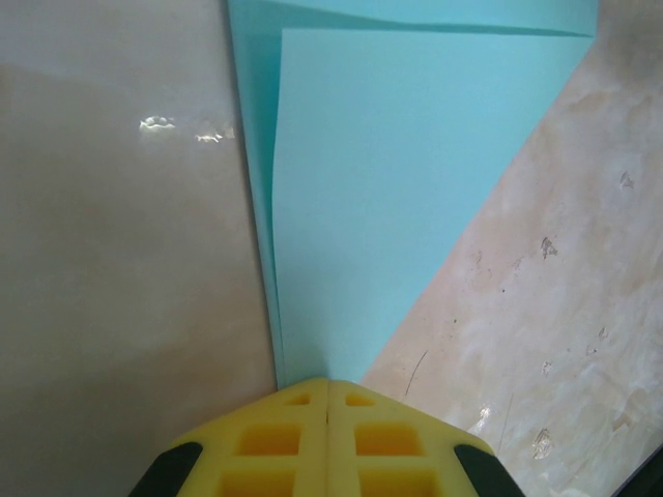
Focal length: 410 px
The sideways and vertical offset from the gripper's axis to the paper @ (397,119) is 1 cm right and 6 cm up.
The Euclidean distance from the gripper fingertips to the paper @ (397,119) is 6 cm.
